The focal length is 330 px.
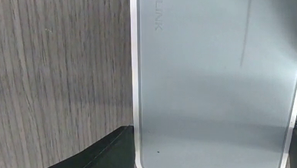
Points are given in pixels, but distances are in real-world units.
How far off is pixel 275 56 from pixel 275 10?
1.8 centimetres

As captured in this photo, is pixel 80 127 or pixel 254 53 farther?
pixel 80 127

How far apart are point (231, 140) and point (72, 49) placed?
8.3cm

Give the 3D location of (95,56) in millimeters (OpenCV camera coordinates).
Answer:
(-24, -13, 161)

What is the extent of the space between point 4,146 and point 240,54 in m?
0.137

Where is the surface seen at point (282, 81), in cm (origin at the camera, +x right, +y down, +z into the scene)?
(5.3, -0.1, 12.6)

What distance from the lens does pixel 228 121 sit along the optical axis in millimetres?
138

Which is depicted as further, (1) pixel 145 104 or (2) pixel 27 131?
(2) pixel 27 131

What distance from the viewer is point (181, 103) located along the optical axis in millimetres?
138

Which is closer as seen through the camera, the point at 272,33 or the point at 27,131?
the point at 272,33

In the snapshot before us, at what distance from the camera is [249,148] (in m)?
0.142

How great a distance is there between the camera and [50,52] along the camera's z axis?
16.4 cm

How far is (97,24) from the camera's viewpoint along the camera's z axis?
0.508 ft

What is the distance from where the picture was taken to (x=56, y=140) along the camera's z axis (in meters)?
0.186

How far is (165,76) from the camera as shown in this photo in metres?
0.134

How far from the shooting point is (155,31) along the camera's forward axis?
12.7 centimetres

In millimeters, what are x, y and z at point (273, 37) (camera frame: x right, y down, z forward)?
(47, -17, 119)

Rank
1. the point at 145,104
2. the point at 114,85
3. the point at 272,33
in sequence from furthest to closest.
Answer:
the point at 114,85 > the point at 145,104 > the point at 272,33

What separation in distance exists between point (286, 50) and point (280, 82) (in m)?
0.013

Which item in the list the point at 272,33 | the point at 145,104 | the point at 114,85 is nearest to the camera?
the point at 272,33

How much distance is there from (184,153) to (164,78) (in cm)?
3.7

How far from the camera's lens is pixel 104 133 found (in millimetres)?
179

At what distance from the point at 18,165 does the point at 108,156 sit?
105 mm
